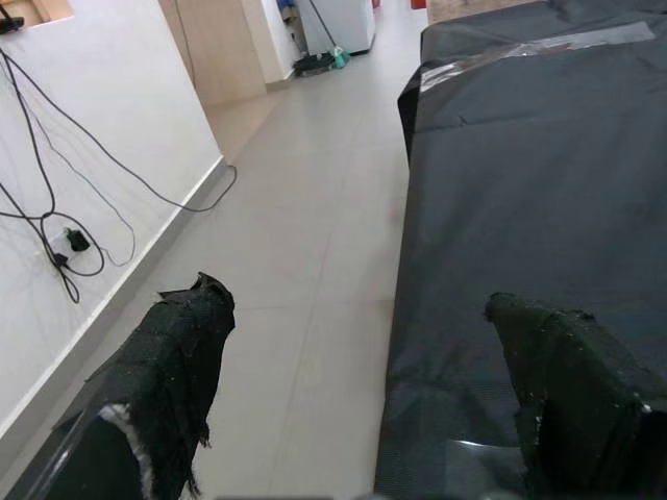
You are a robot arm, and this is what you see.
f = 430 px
When you look at this photo, can you tell me which of the two, point 553,225 or point 424,355, is positioned farther away from the camera that took it?
Point 553,225

When you look at this photo, can you tell me which of the two, point 408,318 or point 589,120, is positioned farther away from the camera that took it?
Point 589,120

When you look at this photo, can you tell me which of the two, point 515,253 or point 429,349, is positioned farther away from the camera that took it?
Point 515,253

How far into the scene is point 429,455, counting from the camera?
Approximately 0.115 meters

how far apart point 515,253 and point 429,455
Approximately 0.091 meters

how far is it point 429,349 to point 589,120
Approximately 0.190 meters

How far off is point 553,225 from point 424,355?
Approximately 0.087 meters

